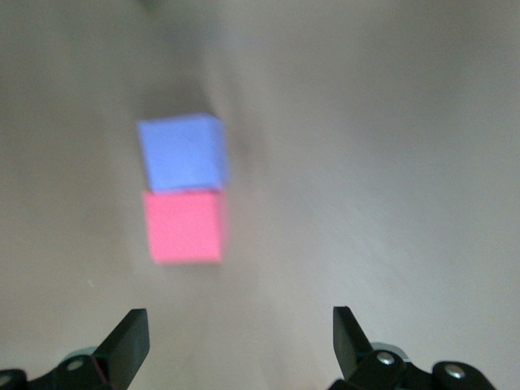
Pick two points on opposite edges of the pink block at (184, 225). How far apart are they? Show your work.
Actual span ≈ 6.0 cm
Edge pixels: (184, 192), (186, 261)
Span in pixels = √((186 − 184)² + (261 − 192)²) = 69 px
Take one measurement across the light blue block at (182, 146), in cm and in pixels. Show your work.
Actual span ≈ 5.9 cm
Edge pixels: (179, 116), (187, 189)
Span in pixels = √((187 − 179)² + (189 − 116)²) = 73 px
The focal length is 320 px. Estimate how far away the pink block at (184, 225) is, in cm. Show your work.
Distance = focal length × actual span ÷ span in pixels = 320 × 6.0 ÷ 69 = 27.8 cm
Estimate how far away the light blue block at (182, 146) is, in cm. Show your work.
Distance = focal length × actual span ÷ span in pixels = 320 × 5.9 ÷ 73 = 25.9 cm
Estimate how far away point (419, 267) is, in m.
0.325
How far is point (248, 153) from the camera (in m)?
0.311
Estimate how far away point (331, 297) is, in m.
0.334
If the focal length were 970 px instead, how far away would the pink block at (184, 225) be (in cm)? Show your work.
Distance = focal length × actual span ÷ span in pixels = 970 × 6.0 ÷ 69 = 84.3 cm
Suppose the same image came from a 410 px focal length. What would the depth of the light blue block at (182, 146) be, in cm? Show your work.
Distance = focal length × actual span ÷ span in pixels = 410 × 5.9 ÷ 73 = 33.1 cm
